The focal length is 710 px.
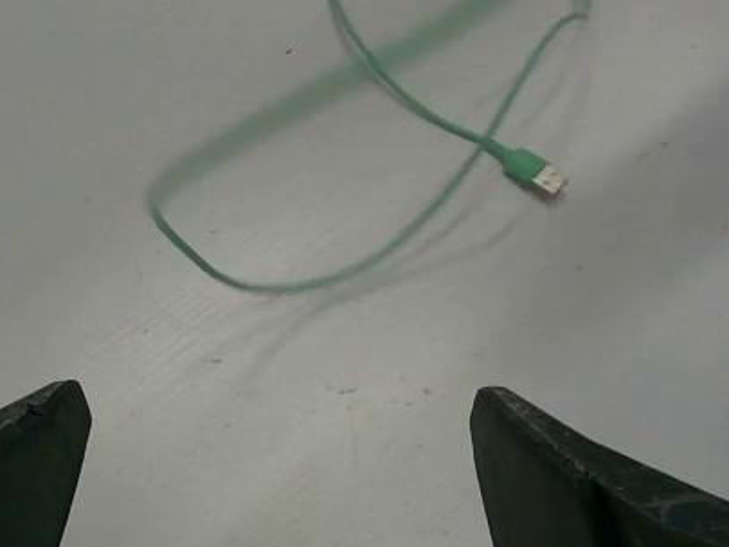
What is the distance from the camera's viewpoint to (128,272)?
313 millimetres

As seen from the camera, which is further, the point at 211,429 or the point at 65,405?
the point at 211,429

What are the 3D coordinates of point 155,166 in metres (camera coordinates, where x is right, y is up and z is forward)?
(-0.102, 0.052, 0.342)

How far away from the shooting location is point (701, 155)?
1.223ft

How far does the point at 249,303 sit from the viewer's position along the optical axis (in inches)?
12.25

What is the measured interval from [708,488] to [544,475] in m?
0.223

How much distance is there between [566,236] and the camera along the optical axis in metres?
0.343

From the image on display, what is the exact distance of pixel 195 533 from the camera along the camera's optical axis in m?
0.262

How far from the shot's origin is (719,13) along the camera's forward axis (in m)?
0.423

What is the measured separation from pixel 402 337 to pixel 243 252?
3.22 inches

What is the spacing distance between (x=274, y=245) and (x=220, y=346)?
0.055m

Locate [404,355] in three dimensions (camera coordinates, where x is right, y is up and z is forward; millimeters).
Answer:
(17, -36, 306)

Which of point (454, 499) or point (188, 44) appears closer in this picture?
point (454, 499)

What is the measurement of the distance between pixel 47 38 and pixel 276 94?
0.130 meters

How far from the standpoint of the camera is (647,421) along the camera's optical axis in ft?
0.991

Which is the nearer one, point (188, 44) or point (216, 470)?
point (216, 470)

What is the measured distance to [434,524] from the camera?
0.273 m
